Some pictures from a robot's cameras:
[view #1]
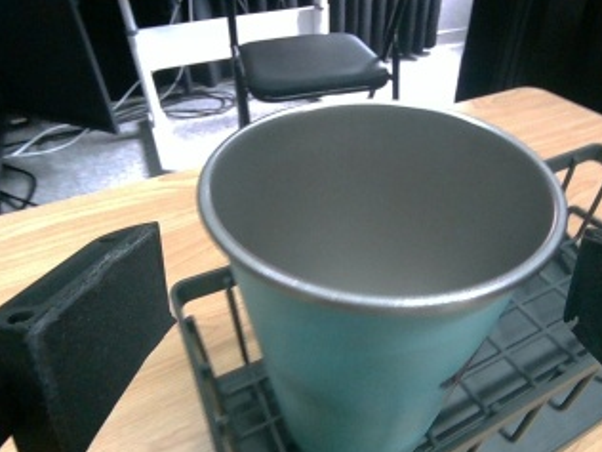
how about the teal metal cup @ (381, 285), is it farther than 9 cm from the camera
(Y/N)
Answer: Y
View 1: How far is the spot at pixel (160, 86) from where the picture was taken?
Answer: The camera is 194.5 cm from the spot at pixel (160, 86).
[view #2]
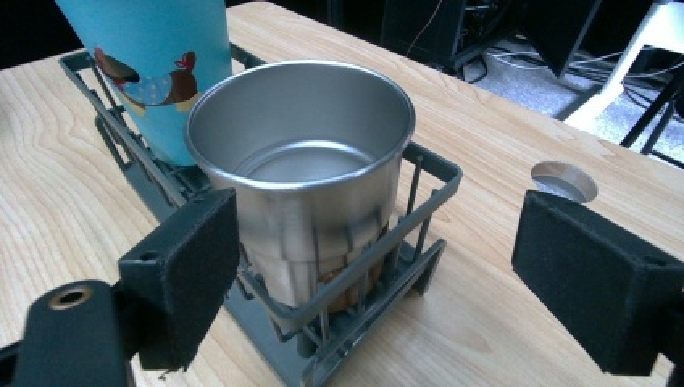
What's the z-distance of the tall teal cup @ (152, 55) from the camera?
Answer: Estimated at 16.7 cm.
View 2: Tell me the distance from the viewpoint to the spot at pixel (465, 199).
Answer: About 27.1 cm.
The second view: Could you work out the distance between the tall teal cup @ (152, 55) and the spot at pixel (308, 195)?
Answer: It comes to 12.5 cm.
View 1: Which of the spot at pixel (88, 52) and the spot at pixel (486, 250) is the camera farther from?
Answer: The spot at pixel (88, 52).
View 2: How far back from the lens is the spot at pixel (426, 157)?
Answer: Approximately 14.9 cm.
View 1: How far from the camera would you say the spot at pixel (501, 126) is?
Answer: Its depth is about 44.5 cm.
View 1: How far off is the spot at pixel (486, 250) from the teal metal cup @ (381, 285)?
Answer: My estimate is 5.0 cm.
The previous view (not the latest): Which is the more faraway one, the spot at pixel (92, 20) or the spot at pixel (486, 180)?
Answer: The spot at pixel (92, 20) is the farther one.
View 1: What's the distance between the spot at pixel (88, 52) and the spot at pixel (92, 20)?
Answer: That's roughly 45.2 cm.
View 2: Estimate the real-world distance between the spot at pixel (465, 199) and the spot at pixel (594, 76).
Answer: 182.3 cm or so.
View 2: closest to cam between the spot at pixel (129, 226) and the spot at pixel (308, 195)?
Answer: The spot at pixel (308, 195) is closest.
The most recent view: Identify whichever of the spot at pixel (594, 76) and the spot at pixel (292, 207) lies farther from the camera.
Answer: The spot at pixel (594, 76) is farther.
